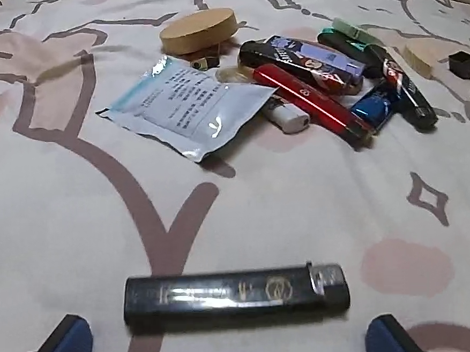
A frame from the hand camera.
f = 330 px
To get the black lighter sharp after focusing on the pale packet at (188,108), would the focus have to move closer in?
Yes
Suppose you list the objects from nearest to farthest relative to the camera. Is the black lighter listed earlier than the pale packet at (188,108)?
Yes
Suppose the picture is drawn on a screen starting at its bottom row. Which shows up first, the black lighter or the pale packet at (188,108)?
The black lighter
